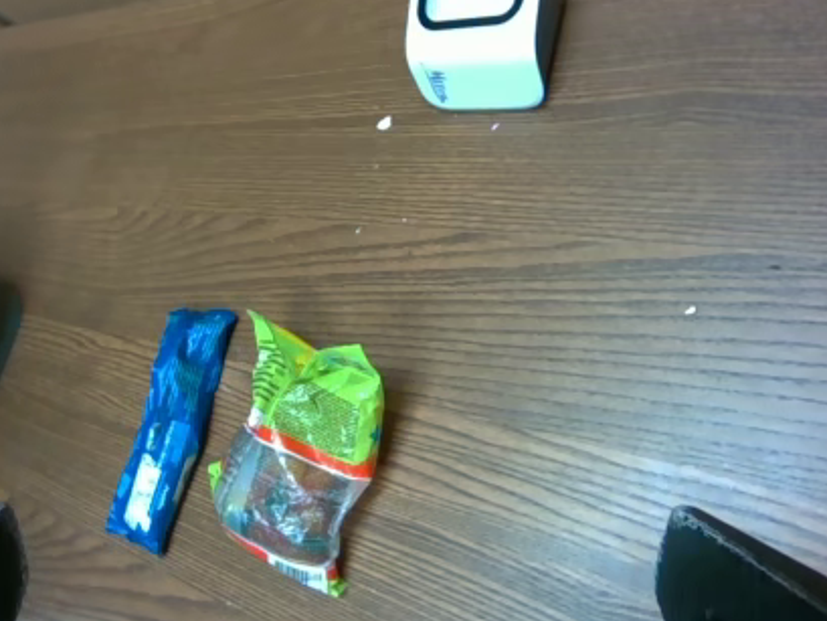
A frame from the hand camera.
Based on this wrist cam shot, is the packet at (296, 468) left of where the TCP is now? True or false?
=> true
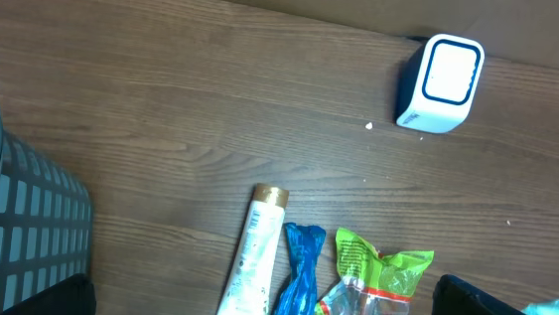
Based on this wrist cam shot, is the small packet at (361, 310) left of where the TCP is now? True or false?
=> false
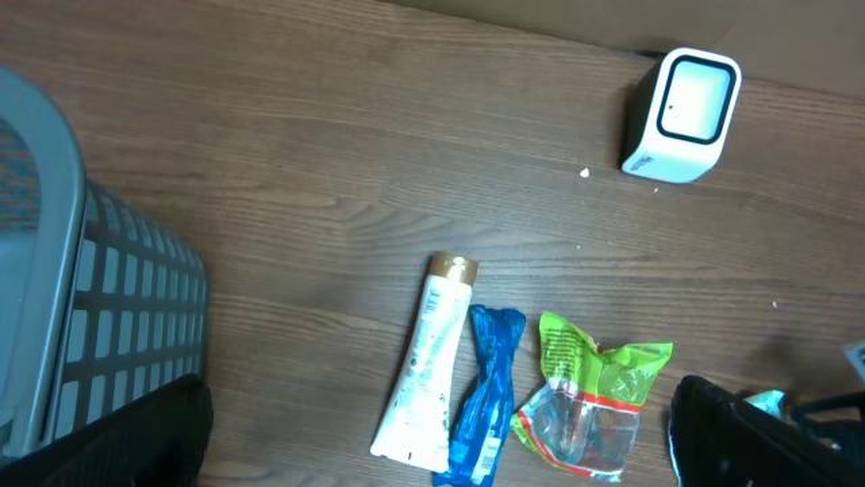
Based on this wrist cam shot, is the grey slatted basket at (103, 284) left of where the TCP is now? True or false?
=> true
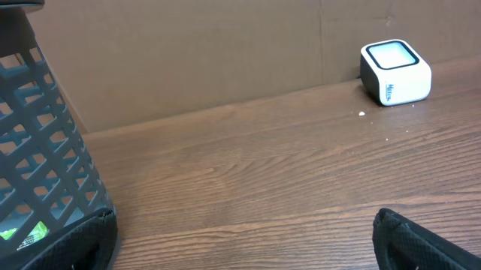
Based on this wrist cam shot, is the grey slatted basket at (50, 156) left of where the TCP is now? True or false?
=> true
